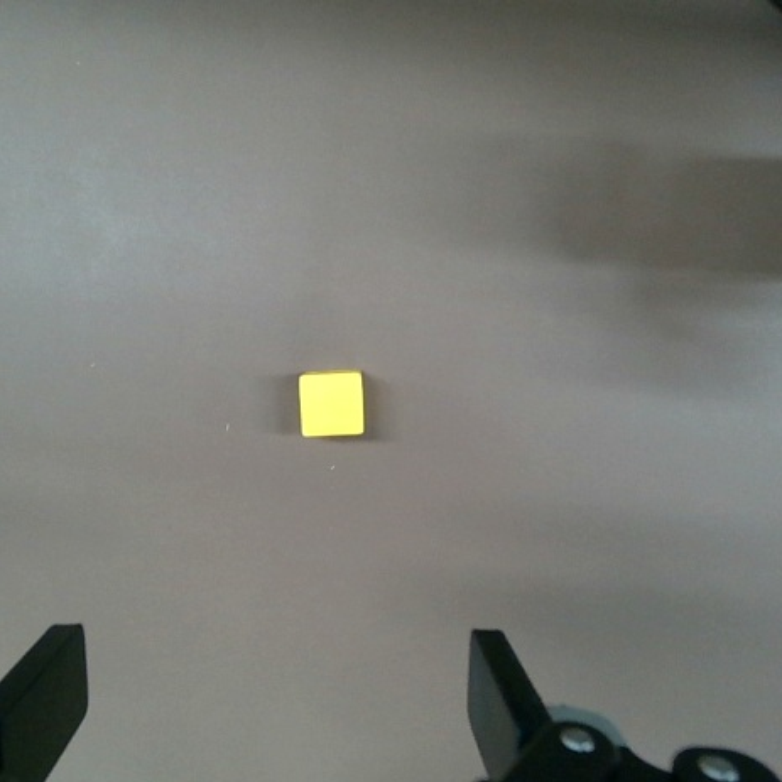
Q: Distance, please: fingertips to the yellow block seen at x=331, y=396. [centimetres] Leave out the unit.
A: 36.5
